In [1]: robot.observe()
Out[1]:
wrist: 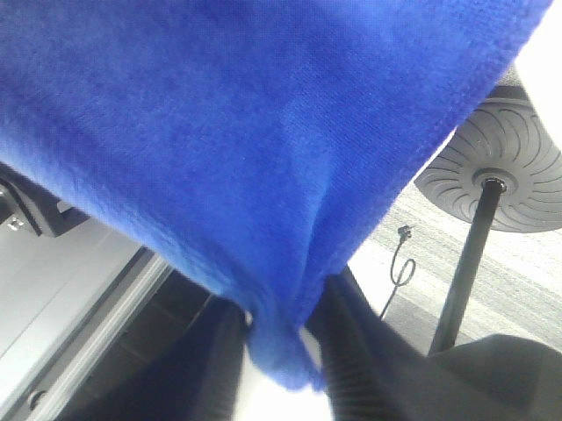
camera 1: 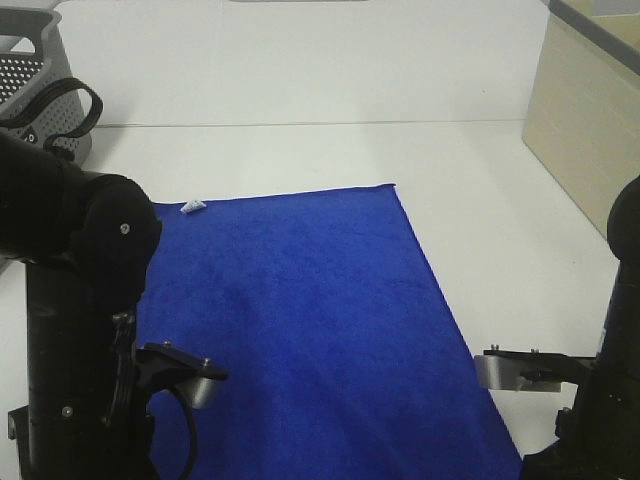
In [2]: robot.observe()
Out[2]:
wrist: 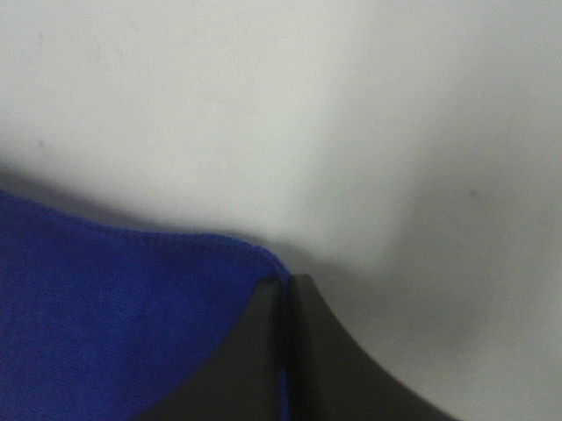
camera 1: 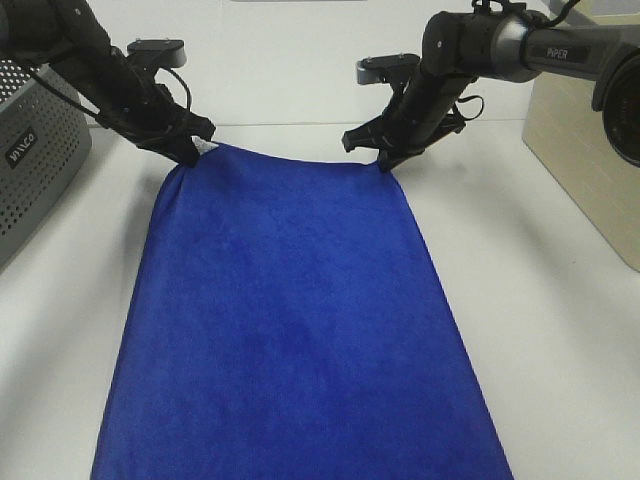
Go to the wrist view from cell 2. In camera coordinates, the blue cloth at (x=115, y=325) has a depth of 128 mm.
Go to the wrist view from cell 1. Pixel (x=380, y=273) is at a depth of 2547 mm.
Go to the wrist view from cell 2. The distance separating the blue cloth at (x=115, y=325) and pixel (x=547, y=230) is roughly 126 mm.
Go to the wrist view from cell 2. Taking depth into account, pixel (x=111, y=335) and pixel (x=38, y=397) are 29 mm apart.
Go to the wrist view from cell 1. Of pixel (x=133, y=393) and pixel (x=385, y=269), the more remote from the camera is pixel (x=385, y=269).
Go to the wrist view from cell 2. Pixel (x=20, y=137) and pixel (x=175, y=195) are 53 mm apart.
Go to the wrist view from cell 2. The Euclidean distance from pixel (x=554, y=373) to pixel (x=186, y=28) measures 146 mm.
